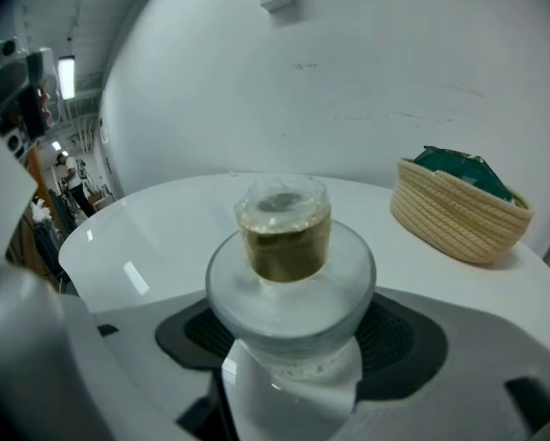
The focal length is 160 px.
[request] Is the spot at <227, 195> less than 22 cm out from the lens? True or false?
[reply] false
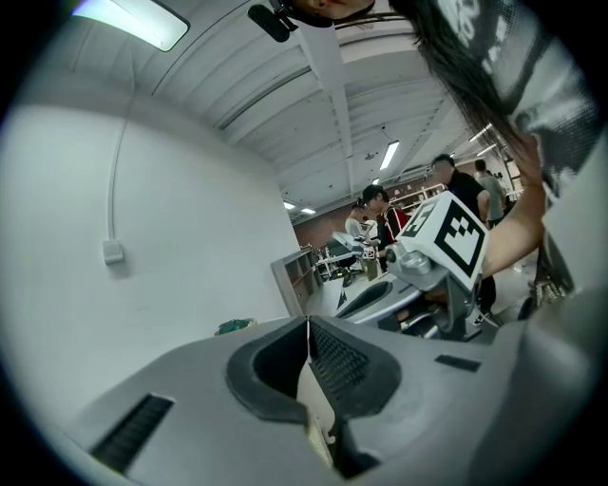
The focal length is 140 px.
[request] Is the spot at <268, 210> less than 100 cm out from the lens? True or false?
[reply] false
